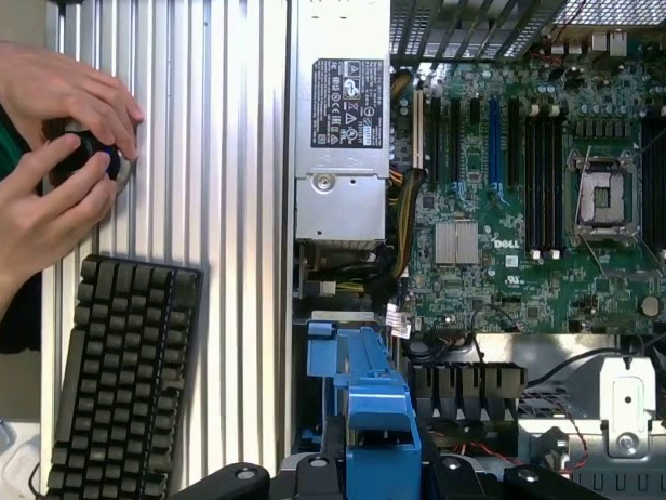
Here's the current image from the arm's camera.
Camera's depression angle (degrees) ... 87 deg
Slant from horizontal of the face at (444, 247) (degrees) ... 3 deg
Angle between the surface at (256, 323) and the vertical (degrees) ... 90 deg
